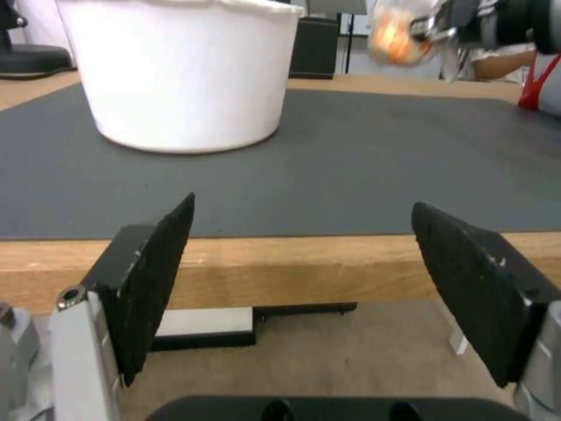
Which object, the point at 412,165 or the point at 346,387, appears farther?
the point at 346,387

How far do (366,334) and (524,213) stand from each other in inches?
41.67

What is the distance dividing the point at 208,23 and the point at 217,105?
5.0 centimetres

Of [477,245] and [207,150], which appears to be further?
[207,150]

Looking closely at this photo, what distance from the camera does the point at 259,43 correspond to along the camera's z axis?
0.776ft

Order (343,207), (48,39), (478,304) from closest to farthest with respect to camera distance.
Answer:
1. (478,304)
2. (343,207)
3. (48,39)

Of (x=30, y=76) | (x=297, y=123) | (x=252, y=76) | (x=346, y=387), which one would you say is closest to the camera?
(x=252, y=76)

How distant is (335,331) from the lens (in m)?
1.188

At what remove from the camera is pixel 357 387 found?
100.5cm

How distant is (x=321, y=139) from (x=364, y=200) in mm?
115

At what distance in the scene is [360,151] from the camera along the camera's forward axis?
0.294 m

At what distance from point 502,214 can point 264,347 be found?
3.301ft

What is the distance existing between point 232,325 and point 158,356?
0.279 meters

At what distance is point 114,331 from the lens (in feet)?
0.251

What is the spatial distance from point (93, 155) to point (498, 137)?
0.465 m

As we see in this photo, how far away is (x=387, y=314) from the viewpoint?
1280mm

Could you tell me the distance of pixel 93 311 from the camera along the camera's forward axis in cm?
7.1

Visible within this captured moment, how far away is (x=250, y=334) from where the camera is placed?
1.099 metres

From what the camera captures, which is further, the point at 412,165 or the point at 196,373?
the point at 196,373

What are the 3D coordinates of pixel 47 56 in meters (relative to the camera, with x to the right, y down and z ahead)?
(-0.443, -0.217, 0.527)

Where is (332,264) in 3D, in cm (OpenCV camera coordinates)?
(2.8, 2.2, 15.6)

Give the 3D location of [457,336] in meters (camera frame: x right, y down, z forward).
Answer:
(0.720, 0.388, 1.158)

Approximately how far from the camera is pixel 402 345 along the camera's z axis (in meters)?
1.157
